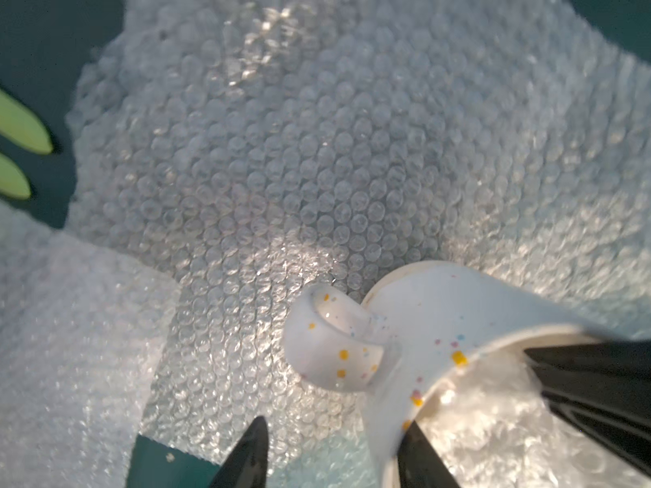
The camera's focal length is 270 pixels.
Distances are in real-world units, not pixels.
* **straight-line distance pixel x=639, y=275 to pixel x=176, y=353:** 29 centimeters
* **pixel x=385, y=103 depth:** 14 centimeters
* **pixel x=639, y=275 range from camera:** 16 centimeters
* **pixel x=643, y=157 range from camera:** 14 centimeters
